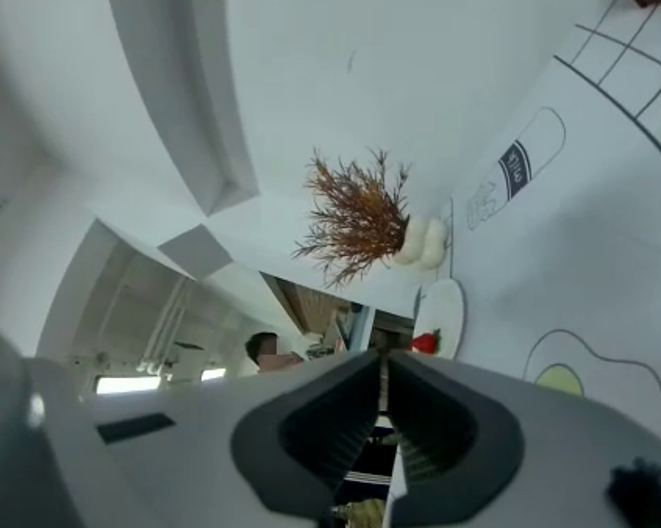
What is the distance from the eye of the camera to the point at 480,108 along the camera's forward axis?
0.331 metres

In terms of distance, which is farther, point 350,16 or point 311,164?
point 311,164

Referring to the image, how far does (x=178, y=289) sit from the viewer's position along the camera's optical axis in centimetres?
294.6

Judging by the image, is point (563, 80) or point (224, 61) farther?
point (224, 61)

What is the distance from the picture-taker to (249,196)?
0.918 meters

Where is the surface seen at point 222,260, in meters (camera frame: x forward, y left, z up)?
(1.181, 0.538, 0.011)

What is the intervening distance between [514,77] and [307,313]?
3.227 m

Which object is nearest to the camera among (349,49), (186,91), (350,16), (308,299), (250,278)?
(350,16)

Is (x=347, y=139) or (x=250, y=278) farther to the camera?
(x=250, y=278)

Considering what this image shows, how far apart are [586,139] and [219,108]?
2.557 ft

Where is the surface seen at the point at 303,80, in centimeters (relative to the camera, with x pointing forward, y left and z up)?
(42.4, 7.5, 38.5)

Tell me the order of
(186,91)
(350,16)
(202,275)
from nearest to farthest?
(350,16)
(186,91)
(202,275)

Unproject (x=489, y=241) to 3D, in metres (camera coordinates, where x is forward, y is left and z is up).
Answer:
(0.248, -0.196, 0.024)

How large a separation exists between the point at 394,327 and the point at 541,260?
8.055 ft

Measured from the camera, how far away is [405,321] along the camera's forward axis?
220.8 centimetres

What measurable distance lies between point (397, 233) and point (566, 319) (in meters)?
0.290

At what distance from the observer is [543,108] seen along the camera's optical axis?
0.547 ft

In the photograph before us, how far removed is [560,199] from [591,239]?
57 millimetres

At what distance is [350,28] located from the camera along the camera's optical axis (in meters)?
0.296

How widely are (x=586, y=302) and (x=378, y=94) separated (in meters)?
0.485

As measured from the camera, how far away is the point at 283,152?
0.652 meters

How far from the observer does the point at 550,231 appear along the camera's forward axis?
0.149 metres

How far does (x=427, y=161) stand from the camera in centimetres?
49.9
